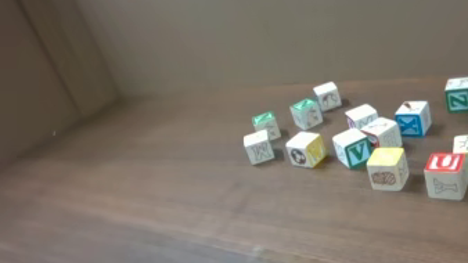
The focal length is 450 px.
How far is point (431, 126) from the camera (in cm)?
51.7
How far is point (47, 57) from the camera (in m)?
0.962
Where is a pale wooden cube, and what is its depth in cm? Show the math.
Position in the image: (445, 169)
Endpoints: (444, 199), (448, 153)
Size in the image = √((448 - 444)² + (199 - 153)²) = 46 px
True size ≈ 4.0 cm
Depth = focal length · true size / size in the image = 450 · 4.0 / 46 = 39.1 cm
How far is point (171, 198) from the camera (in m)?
0.552
